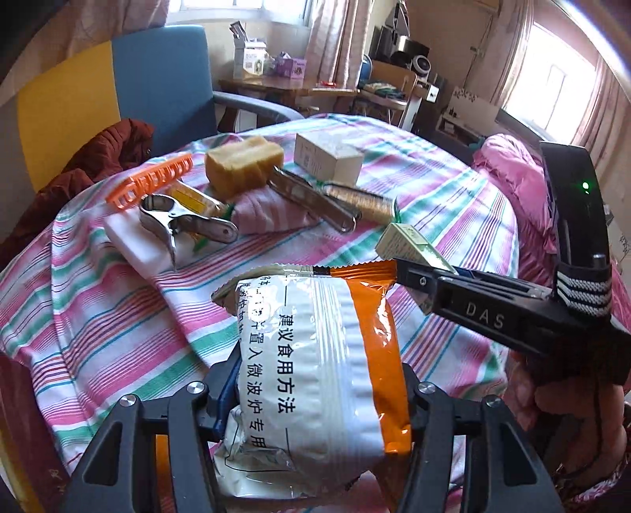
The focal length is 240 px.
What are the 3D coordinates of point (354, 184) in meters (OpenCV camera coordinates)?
(0.063, -0.130, 0.326)

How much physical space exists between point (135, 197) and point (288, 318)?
21.6 cm

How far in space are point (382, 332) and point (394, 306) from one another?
12.0cm

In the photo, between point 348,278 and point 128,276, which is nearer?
point 348,278

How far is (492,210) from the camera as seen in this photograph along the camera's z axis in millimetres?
384

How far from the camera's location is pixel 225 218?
0.211 meters

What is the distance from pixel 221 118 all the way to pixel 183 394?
4.453ft

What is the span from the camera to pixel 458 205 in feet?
1.147

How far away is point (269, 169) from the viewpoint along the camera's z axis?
241mm

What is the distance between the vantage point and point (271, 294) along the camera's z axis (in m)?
0.094

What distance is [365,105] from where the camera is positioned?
4.555 feet

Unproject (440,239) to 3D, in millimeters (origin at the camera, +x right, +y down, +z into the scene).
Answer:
(166, -46, 276)

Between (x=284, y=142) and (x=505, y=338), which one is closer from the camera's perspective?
(x=505, y=338)

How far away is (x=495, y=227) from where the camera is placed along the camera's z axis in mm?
339

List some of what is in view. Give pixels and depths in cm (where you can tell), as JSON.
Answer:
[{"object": "green box", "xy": [406, 240], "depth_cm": 17.2}, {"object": "orange slatted basket", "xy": [152, 182], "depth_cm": 19.9}, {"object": "white box", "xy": [327, 158], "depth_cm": 28.6}, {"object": "cracker pack", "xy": [358, 199], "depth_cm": 27.2}, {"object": "striped tablecloth", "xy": [99, 316]}, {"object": "blue chair", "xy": [165, 79]}]

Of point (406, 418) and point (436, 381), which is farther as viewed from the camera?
point (436, 381)

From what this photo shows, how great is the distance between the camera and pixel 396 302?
204 mm

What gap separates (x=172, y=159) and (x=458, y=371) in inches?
14.31
